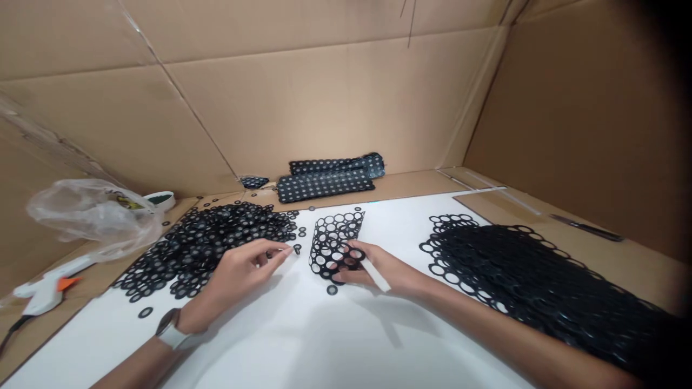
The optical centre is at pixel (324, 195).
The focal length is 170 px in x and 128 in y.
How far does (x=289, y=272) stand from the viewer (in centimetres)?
33.3

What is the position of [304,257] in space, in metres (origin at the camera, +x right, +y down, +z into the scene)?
(-0.042, 0.172, 0.356)

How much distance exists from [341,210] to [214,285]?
333 millimetres

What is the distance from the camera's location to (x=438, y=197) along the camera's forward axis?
0.502 metres

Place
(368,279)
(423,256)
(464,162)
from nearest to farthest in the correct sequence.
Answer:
(368,279) → (423,256) → (464,162)

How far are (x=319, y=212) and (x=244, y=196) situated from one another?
29.4 cm

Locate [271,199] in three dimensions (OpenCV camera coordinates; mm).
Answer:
(-177, 22, 573)

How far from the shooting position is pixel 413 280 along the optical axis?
0.233 meters

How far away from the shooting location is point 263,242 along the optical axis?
0.954 ft

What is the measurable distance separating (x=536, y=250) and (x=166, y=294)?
27.17 inches

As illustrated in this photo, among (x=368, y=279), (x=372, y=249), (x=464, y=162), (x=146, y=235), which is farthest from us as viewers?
(x=464, y=162)

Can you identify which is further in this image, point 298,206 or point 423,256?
point 298,206

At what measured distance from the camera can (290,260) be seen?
0.353 metres

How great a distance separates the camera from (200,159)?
524mm

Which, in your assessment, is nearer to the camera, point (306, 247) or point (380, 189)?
point (306, 247)

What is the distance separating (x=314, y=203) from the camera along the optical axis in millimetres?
521

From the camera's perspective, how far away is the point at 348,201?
0.510 metres

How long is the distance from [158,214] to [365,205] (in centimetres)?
58.3

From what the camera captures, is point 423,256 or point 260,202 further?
point 260,202

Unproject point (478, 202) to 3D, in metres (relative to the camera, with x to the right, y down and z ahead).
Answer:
(0.411, 0.029, 0.460)

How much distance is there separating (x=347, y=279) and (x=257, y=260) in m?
0.164

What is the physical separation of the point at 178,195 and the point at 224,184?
0.186 metres

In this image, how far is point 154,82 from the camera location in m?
0.372
